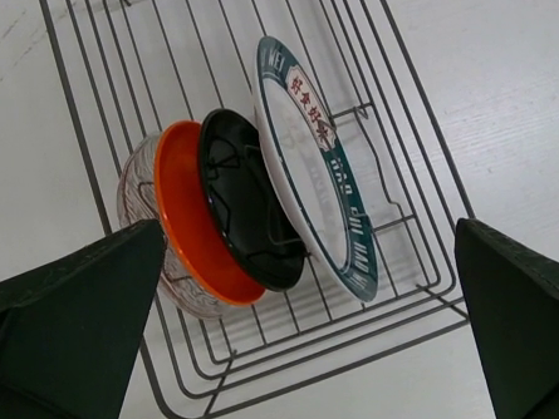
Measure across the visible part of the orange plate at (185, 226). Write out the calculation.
Physical span ≈ 13.1 cm
Edges: (164, 132), (232, 305)
Span in pixels = √((232 - 164)² + (305 - 132)²) = 186 px
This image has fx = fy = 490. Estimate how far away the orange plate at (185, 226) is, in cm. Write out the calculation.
Depth = focal length × physical span / span in pixels = 490 × 13.1 / 186 = 34.5 cm
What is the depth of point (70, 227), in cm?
45.9
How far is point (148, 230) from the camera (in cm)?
14.3
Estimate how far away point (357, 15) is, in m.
0.490
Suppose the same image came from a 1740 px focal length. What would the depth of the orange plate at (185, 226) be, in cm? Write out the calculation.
Depth = focal length × physical span / span in pixels = 1740 × 13.1 / 186 = 122.5 cm
